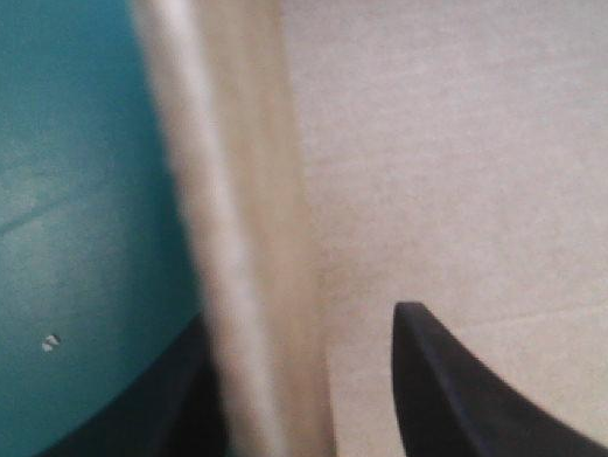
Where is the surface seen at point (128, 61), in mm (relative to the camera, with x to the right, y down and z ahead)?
(-42, -40, 136)

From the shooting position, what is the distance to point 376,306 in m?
0.158

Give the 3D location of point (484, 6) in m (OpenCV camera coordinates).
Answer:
(0.043, -0.053, 0.136)

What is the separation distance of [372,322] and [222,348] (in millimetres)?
64

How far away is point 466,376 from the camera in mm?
87

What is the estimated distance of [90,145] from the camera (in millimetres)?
142

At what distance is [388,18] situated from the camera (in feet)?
0.447

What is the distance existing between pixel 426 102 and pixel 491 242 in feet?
0.137

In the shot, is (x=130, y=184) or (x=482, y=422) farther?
(x=130, y=184)

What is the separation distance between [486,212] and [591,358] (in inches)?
2.12

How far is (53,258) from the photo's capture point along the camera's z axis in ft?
0.495

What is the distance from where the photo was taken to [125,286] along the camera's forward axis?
154 millimetres

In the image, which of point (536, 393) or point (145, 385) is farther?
point (536, 393)

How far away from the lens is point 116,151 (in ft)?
0.469

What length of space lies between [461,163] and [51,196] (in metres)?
0.104

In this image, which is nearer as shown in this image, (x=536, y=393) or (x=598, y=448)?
(x=598, y=448)

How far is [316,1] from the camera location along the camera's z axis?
13.4 centimetres
